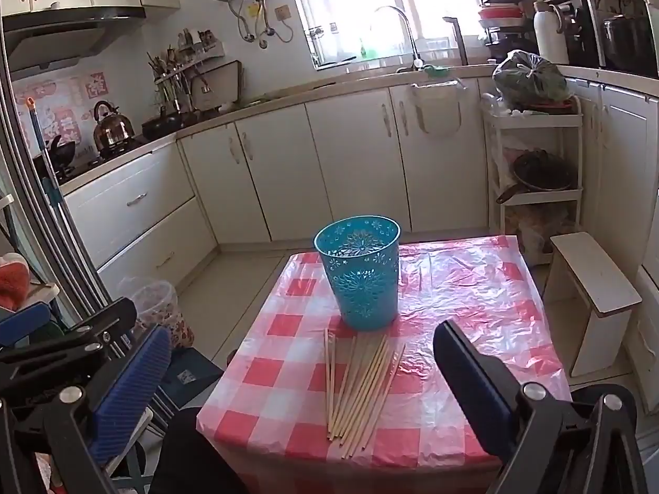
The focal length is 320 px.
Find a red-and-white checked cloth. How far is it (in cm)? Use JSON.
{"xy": [422, 463], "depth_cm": 28.1}
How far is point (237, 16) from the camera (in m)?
1.640
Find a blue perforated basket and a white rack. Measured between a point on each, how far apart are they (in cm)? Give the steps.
Blue perforated basket: at (364, 274), depth ≈ 45.3 cm
White rack: at (495, 123), depth ≈ 87.9 cm
Gap across the image ≈ 69.7 cm
Depth gap = 87.9 - 45.3 = 42.6 cm
Distance = √(gap across the image² + depth gap²) = √(69.7² + 42.6²) = 81.7 cm
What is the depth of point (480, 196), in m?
1.246
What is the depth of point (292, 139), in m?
1.419
